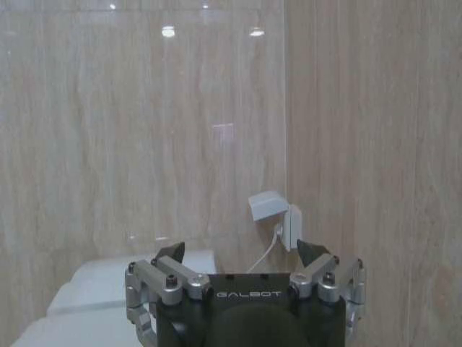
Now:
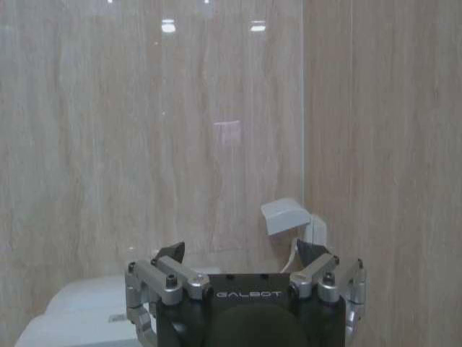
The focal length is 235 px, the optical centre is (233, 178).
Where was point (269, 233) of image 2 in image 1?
[255, 220]
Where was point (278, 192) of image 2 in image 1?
[264, 186]
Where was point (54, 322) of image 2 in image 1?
[80, 286]
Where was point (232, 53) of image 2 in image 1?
[224, 67]
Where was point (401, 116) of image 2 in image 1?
[348, 122]
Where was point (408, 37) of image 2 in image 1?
[351, 63]
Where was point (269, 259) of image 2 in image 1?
[256, 244]
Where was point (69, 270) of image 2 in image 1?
[86, 252]
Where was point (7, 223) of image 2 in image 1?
[34, 212]
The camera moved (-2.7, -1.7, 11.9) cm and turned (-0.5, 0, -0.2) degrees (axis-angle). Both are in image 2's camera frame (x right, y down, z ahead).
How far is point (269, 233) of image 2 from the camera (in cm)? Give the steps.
Match in image 1: (255, 220)
Lens distortion: small, but non-square pixels can throw off triangulation
Estimated depth ≈ 58.7 cm
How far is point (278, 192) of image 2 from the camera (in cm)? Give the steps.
Match in image 1: (264, 186)
Lens distortion: small
Corrected for the turn = (264, 186) rotated by (0.5, 0, 0.2) degrees = (264, 184)
Shift in x = 264 - 278 = -14 px
Pixels from centre = 264 - 233 = 31 px
Depth = (focal length * move right - pixels from centre * move ahead) / shift = (235 * (-2.7) - 31 * 11.9) / (-14) = (-634.5 - 368.9) / (-14) = -1003.4 / (-14) = 71.7 cm
